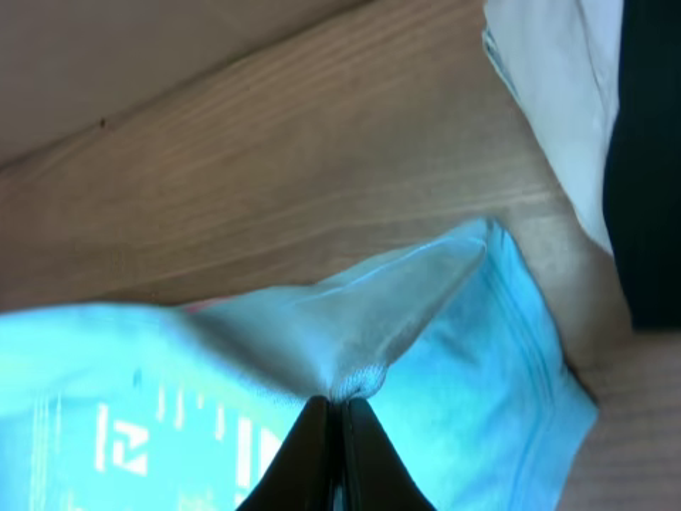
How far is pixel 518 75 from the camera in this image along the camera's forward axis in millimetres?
210

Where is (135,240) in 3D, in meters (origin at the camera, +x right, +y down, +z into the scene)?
(-0.180, -0.013, 0.402)

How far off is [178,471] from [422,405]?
8.26 inches

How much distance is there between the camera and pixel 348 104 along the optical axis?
319 millimetres

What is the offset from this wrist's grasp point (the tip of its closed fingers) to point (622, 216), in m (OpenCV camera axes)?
(0.086, -0.046, 0.043)

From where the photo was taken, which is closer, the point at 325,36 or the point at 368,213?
the point at 368,213

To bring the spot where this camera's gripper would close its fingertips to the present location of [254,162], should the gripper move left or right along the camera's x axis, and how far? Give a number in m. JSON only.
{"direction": "left", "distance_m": 0.065}

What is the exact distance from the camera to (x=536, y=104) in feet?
0.664

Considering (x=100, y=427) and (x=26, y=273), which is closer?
(x=100, y=427)

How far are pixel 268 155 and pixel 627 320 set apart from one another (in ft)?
0.832

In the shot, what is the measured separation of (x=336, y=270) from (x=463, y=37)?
16.9 centimetres

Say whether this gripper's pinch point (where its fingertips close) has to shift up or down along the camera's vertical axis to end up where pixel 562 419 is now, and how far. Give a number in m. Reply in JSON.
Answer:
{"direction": "down", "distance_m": 0.053}

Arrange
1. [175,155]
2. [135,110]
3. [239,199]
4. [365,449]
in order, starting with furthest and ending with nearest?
[135,110], [175,155], [239,199], [365,449]

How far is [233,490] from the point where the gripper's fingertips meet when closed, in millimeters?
282

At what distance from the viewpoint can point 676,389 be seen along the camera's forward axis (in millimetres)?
227

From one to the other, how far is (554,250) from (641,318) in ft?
0.403

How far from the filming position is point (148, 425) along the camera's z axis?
0.371 meters

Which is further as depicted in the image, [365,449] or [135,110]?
[135,110]

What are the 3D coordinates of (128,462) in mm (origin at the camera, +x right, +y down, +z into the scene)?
(-176, 171, 379)

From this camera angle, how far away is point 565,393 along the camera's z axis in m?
0.247

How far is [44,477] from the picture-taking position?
42.3 cm

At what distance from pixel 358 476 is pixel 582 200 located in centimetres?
17.0

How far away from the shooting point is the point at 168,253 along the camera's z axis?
38.4 centimetres

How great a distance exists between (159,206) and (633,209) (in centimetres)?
35.3

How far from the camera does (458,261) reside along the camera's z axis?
0.270m

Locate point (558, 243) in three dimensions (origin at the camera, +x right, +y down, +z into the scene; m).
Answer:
(0.120, -0.007, 0.255)

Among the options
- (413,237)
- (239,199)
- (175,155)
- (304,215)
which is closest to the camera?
(413,237)
